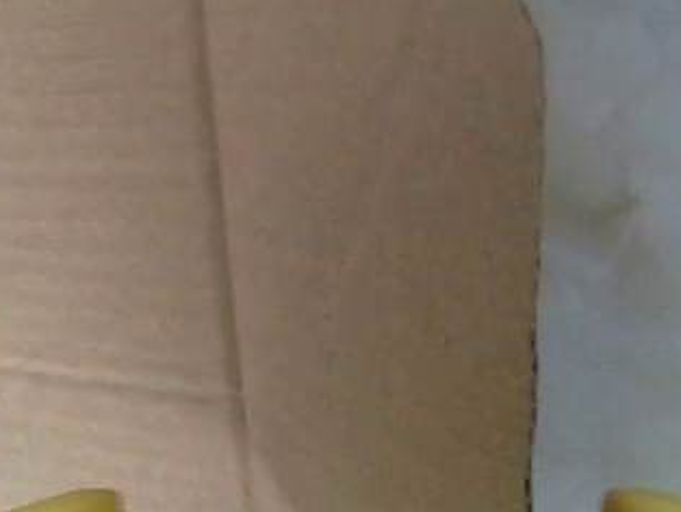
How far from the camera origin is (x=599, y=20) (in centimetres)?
13.9

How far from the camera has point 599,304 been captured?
14.7cm

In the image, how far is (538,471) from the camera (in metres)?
0.157

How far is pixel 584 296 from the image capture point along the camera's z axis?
0.148 meters

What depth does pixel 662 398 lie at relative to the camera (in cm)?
14.5

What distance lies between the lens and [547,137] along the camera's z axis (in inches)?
5.77

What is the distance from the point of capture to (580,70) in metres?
0.142

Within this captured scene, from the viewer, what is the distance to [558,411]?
0.154 metres

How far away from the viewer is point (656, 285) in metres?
0.142
